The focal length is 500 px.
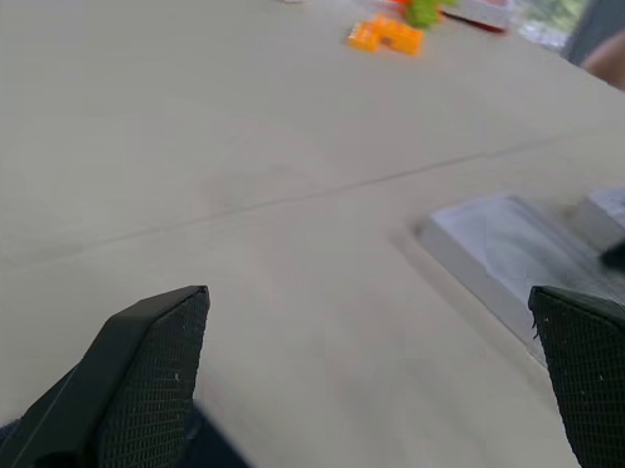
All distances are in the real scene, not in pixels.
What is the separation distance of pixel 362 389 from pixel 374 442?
0.025 meters

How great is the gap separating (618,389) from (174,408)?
0.069 metres

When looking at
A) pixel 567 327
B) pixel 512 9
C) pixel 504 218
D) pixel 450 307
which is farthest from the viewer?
pixel 512 9

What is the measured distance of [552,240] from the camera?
340 millimetres

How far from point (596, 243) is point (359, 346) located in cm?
22.6

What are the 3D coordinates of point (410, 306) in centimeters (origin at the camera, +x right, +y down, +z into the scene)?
(5.3, 4.0, 26.4)

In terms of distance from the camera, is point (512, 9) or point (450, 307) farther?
point (512, 9)

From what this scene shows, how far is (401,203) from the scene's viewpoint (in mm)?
336

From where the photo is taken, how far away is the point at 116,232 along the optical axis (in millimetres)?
261

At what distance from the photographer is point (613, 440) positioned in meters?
0.071

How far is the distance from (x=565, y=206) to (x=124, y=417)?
39.2 centimetres

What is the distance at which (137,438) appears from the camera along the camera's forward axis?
0.216ft

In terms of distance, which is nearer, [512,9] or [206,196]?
[206,196]

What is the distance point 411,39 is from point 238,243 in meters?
0.388

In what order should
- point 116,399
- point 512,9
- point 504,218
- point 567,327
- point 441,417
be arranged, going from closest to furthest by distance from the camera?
point 116,399
point 567,327
point 441,417
point 504,218
point 512,9

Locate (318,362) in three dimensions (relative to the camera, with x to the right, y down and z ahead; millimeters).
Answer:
(3, 59, 223)

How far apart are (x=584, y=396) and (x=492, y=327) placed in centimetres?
19.4

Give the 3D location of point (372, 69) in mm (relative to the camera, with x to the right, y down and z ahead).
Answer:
(61, -163, 502)

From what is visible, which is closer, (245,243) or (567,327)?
(567,327)

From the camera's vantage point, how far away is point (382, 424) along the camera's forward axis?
0.672 feet

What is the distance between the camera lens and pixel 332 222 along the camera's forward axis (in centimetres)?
30.4

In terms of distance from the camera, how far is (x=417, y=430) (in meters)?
0.206

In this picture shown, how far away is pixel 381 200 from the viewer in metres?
0.332
